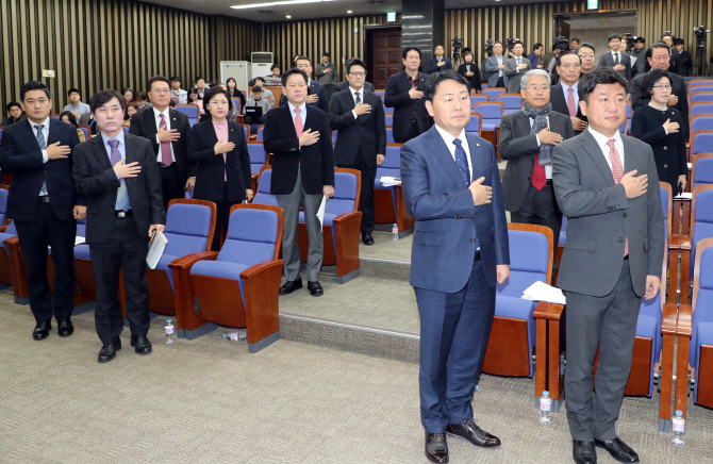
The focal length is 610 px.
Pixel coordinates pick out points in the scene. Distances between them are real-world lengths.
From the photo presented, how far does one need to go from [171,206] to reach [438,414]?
2.44 meters

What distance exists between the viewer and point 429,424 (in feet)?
7.33

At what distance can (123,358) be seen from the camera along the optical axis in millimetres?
3365

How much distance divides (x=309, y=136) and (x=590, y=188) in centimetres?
205

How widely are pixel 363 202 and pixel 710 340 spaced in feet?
9.38

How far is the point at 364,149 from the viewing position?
4.62m

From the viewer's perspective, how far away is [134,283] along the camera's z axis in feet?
11.1

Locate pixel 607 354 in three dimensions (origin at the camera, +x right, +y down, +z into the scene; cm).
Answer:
(89, 44, 218)

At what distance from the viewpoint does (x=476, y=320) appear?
2.22m

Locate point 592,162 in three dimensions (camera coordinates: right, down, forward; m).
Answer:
(0.80, -0.24, 2.09)

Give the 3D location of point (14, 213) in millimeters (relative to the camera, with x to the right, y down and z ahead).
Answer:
(-2000, -109, 3584)

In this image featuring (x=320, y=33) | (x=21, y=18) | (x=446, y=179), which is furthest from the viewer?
(x=320, y=33)

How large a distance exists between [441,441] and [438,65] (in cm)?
729

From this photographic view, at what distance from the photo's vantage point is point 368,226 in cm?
479

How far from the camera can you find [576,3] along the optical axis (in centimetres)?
1246

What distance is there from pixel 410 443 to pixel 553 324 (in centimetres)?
77

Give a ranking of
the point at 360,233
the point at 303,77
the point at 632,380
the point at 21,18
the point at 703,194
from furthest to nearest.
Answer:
the point at 21,18
the point at 360,233
the point at 303,77
the point at 703,194
the point at 632,380

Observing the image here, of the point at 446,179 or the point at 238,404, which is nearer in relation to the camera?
the point at 446,179

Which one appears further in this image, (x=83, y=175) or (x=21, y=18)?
(x=21, y=18)

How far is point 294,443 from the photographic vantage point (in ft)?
7.99

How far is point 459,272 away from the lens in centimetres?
207

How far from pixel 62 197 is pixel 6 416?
1332 mm

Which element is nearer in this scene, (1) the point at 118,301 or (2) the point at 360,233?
(1) the point at 118,301
